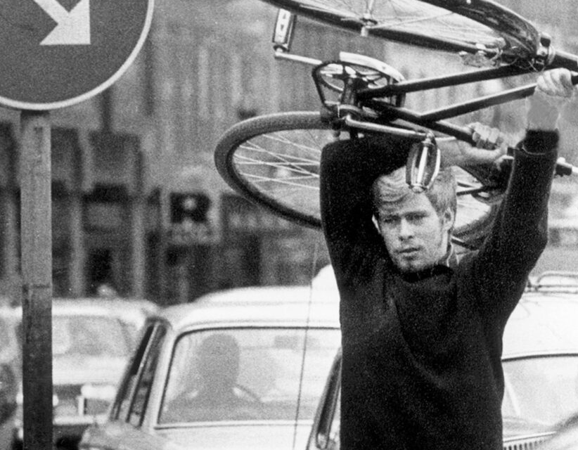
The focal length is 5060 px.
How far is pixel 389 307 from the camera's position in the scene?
10262 mm

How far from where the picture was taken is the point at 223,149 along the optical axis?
42.5ft

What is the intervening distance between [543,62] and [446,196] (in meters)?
0.39

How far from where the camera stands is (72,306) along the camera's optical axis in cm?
3989

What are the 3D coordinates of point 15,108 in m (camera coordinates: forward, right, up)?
(14.59, -0.79, 0.34)

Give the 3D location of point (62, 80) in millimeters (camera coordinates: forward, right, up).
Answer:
(14701, -659, 420)

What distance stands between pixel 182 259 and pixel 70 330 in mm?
25125

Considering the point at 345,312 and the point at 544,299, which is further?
the point at 544,299

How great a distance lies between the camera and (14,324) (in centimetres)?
4027

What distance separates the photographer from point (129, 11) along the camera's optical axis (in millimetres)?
14774

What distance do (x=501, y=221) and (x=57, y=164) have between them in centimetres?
6574

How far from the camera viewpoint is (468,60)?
1179 cm

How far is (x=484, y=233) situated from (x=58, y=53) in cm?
310

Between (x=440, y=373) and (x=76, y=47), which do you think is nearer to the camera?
(x=440, y=373)

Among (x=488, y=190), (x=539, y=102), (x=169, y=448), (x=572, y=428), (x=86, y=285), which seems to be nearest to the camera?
(x=572, y=428)

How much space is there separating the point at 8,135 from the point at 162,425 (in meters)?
55.4

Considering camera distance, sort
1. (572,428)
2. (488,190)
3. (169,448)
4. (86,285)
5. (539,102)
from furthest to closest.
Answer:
(86,285) > (169,448) > (488,190) > (539,102) > (572,428)

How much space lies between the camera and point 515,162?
32.2ft

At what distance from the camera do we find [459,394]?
10.1 metres

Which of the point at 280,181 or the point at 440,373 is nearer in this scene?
the point at 440,373

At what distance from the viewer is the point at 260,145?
1287 cm

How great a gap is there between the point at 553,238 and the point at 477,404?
2946 centimetres

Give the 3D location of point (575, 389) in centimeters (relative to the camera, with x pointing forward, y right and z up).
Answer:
(1349, 76, -44)
